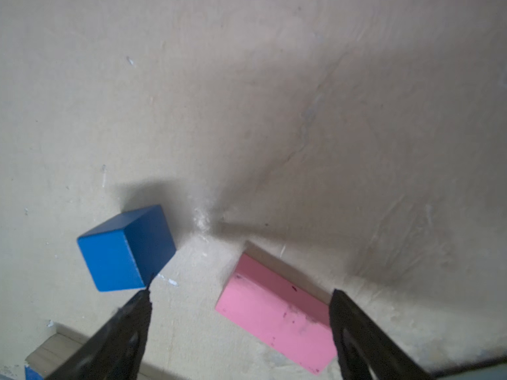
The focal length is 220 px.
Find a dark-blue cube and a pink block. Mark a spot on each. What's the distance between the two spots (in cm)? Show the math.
Dark-blue cube: pixel (126, 247), depth ≈ 10.0 cm
Pink block: pixel (267, 305), depth ≈ 10.7 cm
Offset across the image ≈ 7.0 cm
Depth offset = 10.7 − 10.0 = 0.7 cm
Straight-line distance = √(offset across the image² + depth offset²) = √(7.0² + 0.7²) = 7.0 cm
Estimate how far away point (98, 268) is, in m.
0.11
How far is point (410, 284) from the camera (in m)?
0.10
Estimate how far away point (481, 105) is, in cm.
8.2
